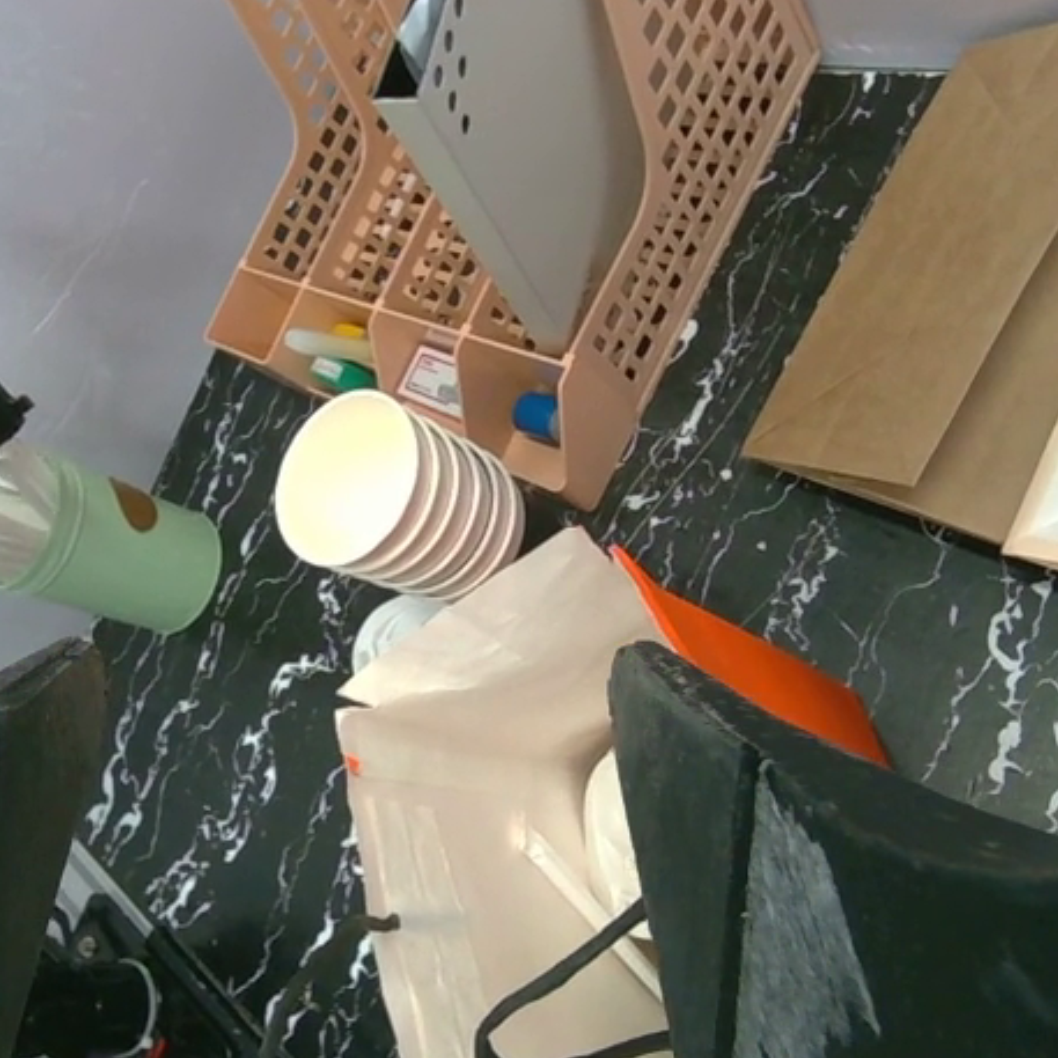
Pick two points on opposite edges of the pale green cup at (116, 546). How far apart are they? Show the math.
Real span ~ 9.7 cm
Endpoints: (90, 610), (139, 492)
Span in the image = sqrt((139 - 90)**2 + (610 - 492)**2) = 128 px
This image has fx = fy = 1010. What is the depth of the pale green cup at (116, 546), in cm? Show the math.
Depth = focal length * real span / span in the image = 1010 * 9.7 / 128 = 76.5 cm
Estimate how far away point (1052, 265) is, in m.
0.465
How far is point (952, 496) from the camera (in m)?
0.458
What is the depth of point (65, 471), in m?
0.724
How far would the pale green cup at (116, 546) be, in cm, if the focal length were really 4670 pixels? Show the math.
Depth = focal length * real span / span in the image = 4670 * 9.7 / 128 = 353.9 cm
